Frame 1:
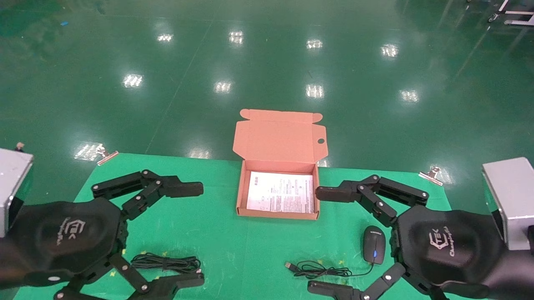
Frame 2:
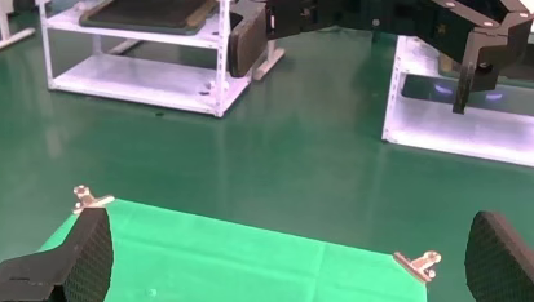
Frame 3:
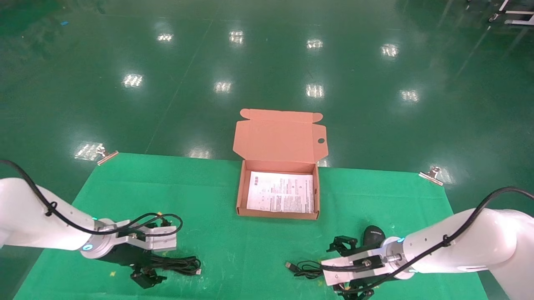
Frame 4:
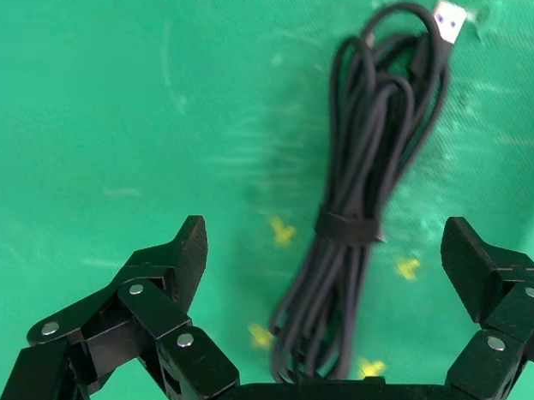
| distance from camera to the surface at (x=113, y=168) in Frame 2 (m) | 2.38 |
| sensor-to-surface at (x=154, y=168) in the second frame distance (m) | 2.40 |
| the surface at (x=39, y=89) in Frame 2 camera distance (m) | 2.99 |
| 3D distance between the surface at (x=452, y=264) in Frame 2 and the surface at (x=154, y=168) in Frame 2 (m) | 1.25 |
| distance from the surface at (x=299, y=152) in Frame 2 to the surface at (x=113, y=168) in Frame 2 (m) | 0.82 |
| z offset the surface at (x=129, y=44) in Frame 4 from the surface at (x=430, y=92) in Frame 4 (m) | 0.03 |
